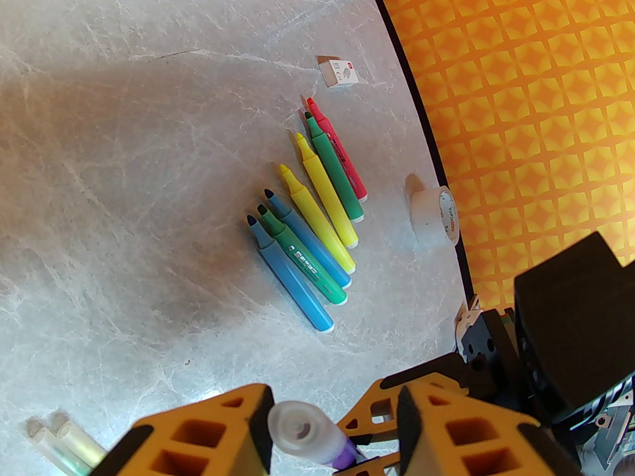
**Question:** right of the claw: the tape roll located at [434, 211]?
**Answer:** Yes.

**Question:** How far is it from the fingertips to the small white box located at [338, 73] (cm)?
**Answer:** 37cm.

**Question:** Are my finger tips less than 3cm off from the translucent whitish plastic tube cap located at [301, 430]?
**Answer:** Yes.

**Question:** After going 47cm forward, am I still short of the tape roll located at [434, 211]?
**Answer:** No.

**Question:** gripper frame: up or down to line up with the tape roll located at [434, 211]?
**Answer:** Down.

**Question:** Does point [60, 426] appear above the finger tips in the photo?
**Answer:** No.

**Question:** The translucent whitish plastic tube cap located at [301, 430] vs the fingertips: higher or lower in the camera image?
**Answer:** Lower.

